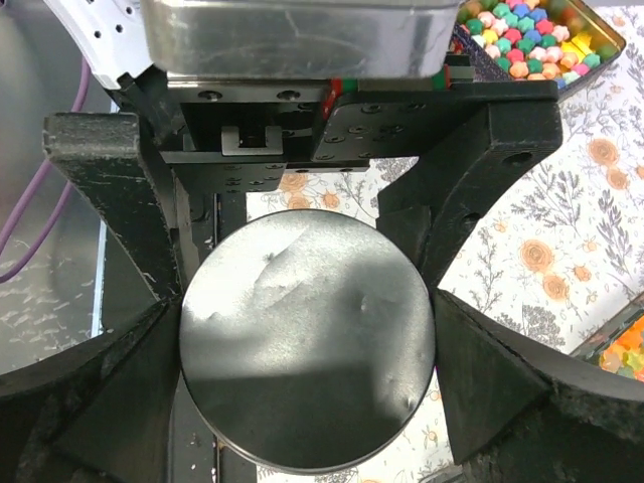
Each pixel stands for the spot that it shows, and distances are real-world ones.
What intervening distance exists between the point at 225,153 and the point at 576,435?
125 mm

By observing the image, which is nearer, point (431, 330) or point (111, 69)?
point (431, 330)

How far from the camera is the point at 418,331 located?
0.456 feet

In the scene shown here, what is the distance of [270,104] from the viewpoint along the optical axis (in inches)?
5.34

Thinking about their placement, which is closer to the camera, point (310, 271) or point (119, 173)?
point (119, 173)

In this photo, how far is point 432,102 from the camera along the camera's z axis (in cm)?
11.0

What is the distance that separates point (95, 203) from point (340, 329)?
8.0cm

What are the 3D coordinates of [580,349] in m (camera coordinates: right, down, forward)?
(0.276, 0.116, 0.469)

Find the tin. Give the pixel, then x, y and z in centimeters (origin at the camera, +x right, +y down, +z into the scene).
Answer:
(306,337), at (-0.5, 3.0, 13.4)

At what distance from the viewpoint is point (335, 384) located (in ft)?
0.427

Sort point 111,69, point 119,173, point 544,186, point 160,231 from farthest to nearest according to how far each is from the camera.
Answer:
point 544,186 > point 111,69 > point 160,231 > point 119,173

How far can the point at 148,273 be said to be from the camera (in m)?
0.141

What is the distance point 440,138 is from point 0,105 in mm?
614

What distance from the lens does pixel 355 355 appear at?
0.134 metres

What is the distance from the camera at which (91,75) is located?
557mm

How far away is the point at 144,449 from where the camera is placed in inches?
4.21

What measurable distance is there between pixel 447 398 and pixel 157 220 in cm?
9.8

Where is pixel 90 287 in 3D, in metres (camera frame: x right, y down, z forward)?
(-0.253, 0.050, 0.464)
